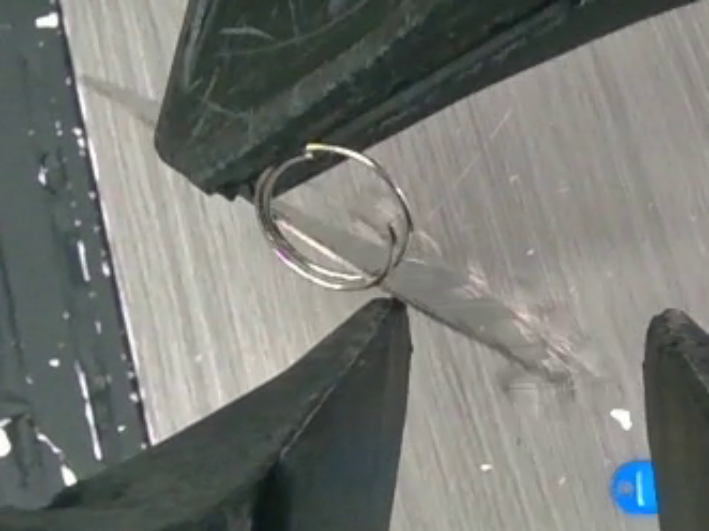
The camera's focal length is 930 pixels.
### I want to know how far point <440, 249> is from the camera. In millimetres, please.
Approximately 411 mm.

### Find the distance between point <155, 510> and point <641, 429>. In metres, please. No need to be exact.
Straight line: 0.35 m.

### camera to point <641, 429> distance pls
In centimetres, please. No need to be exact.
Roughly 39 cm.

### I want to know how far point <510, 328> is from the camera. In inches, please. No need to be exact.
That's 16 in.

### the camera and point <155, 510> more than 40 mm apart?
yes

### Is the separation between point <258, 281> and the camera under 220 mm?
no

